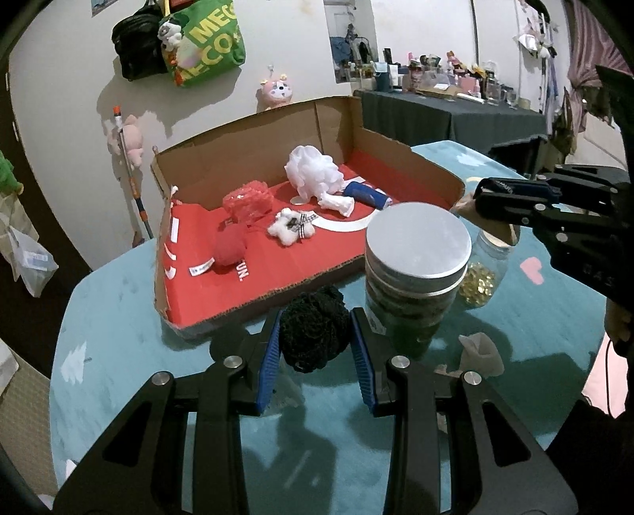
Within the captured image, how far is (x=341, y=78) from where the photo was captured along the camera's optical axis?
105.1cm

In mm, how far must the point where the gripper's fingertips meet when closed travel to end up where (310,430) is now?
107

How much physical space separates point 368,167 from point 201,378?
0.41 meters

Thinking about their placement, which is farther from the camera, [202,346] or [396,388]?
[202,346]

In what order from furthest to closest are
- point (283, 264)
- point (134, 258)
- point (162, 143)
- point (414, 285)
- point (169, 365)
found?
point (162, 143)
point (134, 258)
point (283, 264)
point (169, 365)
point (414, 285)

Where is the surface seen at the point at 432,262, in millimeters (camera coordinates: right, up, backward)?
(53, -4, -101)

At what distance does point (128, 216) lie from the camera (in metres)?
1.02

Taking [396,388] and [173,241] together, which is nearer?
[396,388]

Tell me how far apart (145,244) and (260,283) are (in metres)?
0.29

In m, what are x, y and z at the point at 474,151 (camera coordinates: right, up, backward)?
(0.377, 0.240, -0.454)

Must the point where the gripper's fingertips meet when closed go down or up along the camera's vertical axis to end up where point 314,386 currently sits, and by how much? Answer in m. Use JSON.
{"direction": "down", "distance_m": 0.076}

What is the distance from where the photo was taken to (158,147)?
90.6 centimetres

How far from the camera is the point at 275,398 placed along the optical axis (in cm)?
14.5

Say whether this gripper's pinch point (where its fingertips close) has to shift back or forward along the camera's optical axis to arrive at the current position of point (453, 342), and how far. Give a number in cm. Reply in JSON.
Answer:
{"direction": "forward", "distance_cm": 5.6}

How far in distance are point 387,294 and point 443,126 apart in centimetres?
86.2

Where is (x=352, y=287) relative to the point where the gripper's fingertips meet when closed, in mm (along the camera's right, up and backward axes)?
(40, -2, -121)

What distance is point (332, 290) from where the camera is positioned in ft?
0.39

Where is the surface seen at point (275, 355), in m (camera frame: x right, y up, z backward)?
(-0.016, -0.042, -0.093)

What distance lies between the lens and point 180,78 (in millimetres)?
665

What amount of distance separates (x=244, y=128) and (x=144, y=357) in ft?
1.17

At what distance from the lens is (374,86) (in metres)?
1.01

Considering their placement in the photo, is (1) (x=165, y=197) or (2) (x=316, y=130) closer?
(1) (x=165, y=197)

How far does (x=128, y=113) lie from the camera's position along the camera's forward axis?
732 mm

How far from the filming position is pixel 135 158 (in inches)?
31.76

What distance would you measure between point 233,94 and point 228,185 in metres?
0.84

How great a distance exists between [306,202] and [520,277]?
0.32 meters

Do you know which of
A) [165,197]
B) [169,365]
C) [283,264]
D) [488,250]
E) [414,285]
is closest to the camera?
[414,285]
